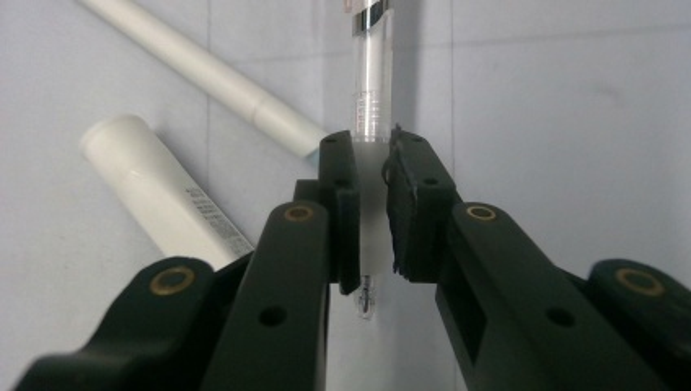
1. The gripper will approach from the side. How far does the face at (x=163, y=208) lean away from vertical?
About 82 degrees.
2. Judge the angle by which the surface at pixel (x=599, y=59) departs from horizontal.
About 0 degrees.
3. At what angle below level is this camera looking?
About 79 degrees.
